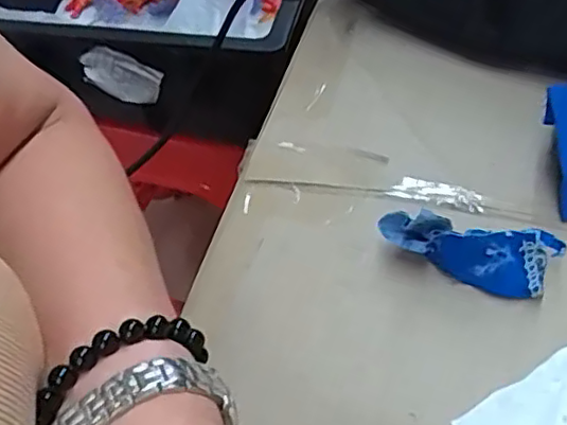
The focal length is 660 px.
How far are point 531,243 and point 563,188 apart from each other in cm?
5.0

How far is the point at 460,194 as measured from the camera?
1.090 ft

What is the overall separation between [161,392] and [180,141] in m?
0.560

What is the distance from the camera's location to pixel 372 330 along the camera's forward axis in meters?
0.294

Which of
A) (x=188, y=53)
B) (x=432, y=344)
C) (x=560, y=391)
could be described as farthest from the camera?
(x=188, y=53)

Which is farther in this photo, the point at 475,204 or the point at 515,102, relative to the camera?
the point at 515,102

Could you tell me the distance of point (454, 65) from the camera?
0.413 metres

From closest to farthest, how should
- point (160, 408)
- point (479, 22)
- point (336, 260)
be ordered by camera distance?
1. point (160, 408)
2. point (336, 260)
3. point (479, 22)

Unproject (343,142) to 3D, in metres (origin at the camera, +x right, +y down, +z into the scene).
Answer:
(0.035, -0.040, 0.373)

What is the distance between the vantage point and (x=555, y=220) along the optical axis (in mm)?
319

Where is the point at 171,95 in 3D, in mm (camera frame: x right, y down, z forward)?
(-104, -109, 627)

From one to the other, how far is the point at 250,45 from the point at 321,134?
198mm

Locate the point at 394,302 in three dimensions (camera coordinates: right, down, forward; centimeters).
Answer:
(5.1, 4.2, 30.0)

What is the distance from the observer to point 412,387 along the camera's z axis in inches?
10.75

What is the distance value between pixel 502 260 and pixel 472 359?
47 mm

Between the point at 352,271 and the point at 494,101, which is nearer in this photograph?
the point at 352,271

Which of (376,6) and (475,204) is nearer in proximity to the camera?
(475,204)

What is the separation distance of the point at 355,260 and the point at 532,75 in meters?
0.181

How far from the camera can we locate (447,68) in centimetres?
41.2

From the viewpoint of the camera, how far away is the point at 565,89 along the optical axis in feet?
1.031

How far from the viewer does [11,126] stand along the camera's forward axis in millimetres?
292

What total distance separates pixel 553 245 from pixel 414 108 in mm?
132

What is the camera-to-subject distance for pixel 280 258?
0.326m
